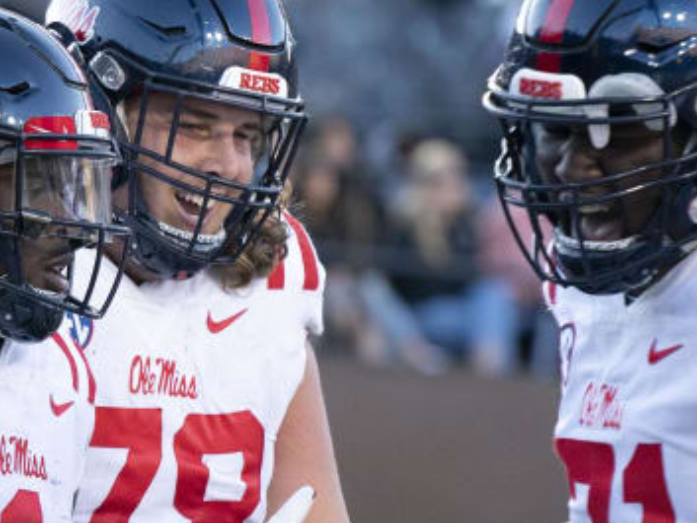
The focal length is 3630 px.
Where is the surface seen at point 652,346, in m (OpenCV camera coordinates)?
(0.47, 0.13, 5.59)

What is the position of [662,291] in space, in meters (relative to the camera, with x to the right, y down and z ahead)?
(0.49, 0.05, 5.63)

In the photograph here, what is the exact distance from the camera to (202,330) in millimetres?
6965

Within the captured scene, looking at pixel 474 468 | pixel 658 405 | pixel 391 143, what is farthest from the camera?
pixel 391 143

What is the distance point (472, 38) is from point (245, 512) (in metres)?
12.2

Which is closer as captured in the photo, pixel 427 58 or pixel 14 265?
pixel 14 265

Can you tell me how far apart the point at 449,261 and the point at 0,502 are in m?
9.48

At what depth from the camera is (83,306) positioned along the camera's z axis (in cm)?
597

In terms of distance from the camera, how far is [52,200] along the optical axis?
6015 millimetres

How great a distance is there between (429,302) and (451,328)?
0.14 meters

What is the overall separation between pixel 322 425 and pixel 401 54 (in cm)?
1172

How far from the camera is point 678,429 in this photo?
5.40 meters

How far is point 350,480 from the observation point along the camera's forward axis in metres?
12.1

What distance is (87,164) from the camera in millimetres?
6098

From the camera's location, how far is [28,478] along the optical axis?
5.93 metres

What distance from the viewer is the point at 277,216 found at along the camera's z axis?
7276mm

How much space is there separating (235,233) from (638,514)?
4.98 feet

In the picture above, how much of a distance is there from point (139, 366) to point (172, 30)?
0.65m

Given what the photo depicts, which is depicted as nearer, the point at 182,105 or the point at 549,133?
the point at 549,133

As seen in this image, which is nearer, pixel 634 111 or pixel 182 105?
pixel 634 111

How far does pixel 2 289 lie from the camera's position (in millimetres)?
5917

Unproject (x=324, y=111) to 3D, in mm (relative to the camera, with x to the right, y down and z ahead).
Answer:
(-111, -701, 16969)

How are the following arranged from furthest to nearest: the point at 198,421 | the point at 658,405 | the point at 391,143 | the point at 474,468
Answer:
the point at 391,143, the point at 474,468, the point at 198,421, the point at 658,405
